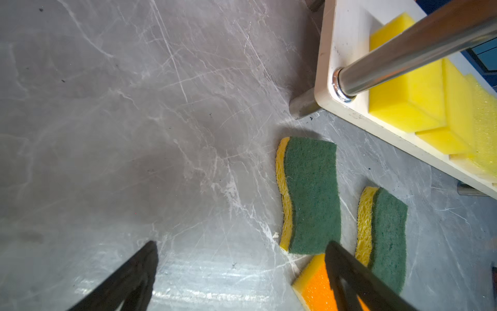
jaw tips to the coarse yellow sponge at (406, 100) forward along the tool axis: 8.4 cm
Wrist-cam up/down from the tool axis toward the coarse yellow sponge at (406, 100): Up
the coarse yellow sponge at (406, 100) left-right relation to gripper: Right
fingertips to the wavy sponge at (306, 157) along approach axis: 10.3 cm
